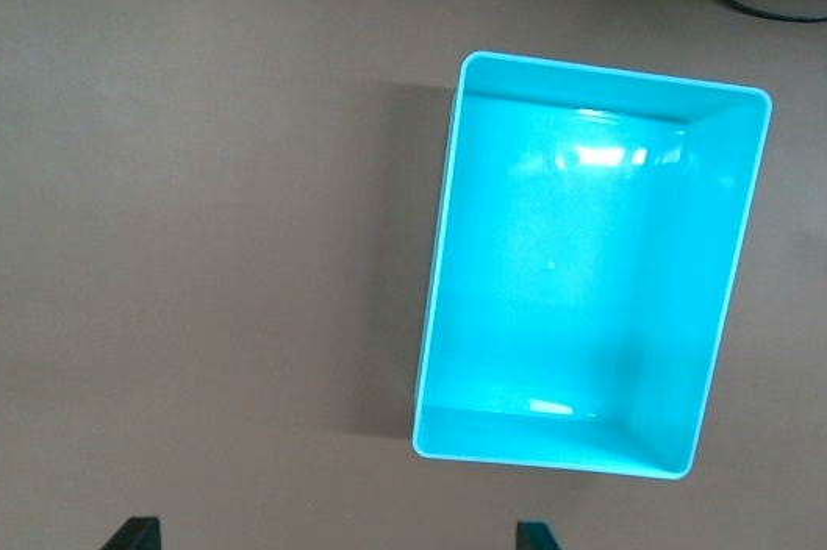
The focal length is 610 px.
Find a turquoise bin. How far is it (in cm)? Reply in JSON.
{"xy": [601, 183], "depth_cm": 56.5}
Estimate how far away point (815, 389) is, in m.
0.611
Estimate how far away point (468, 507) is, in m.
0.622
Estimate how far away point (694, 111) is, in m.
0.519
